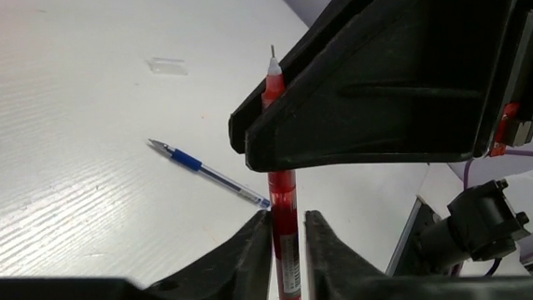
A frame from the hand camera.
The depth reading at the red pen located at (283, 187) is 12.6 centimetres.
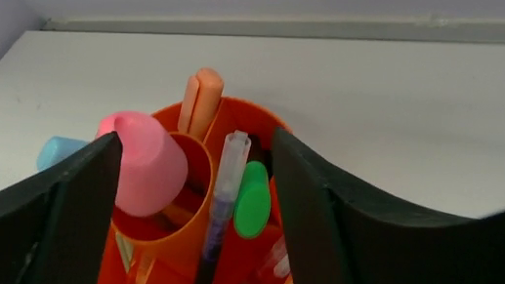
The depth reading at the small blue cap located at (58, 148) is 22.0 centimetres.
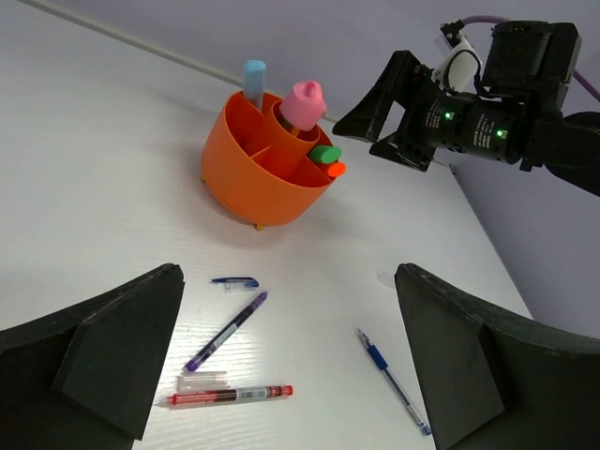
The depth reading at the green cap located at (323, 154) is 41.0 centimetres.
